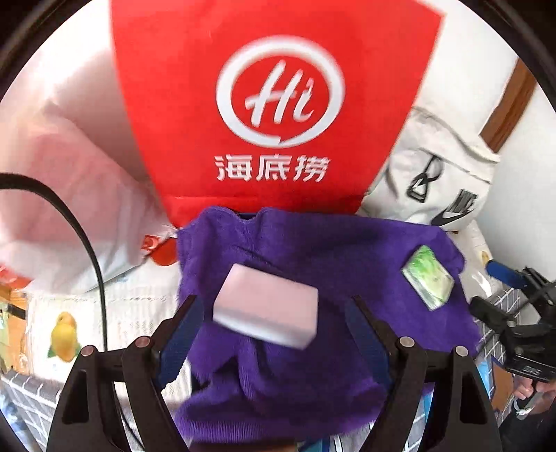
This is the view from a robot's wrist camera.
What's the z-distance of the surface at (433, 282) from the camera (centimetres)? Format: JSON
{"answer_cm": 21.1}
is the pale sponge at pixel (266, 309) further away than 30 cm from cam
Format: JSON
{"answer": false}
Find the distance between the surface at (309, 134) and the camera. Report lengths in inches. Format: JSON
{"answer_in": 5.7}
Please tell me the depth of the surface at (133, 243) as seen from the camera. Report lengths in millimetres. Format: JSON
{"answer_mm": 189}
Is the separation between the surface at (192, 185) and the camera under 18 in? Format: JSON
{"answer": true}
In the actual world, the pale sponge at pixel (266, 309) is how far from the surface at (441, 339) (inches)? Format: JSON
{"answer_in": 9.5}
